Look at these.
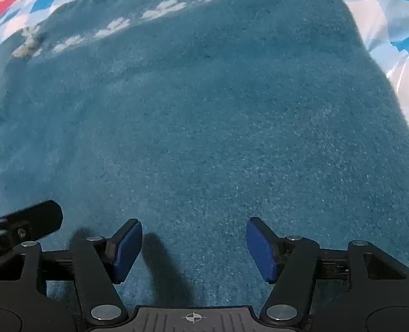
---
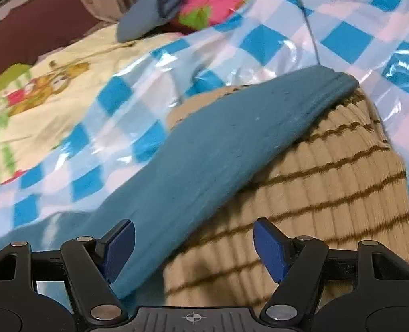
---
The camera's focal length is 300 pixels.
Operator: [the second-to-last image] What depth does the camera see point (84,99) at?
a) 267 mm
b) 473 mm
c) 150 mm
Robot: a)
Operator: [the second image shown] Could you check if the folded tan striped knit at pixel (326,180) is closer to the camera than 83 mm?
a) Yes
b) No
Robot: b)
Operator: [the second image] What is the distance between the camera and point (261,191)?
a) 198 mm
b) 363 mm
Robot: a)
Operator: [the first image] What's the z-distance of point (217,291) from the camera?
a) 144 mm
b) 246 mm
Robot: a)
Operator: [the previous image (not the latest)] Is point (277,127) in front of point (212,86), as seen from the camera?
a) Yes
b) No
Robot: a)
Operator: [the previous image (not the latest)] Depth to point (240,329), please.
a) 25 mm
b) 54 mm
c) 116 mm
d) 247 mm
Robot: b)
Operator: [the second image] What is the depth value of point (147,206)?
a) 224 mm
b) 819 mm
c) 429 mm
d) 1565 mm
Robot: a)
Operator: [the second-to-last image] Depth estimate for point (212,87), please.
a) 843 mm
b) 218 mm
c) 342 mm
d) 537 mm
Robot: b)
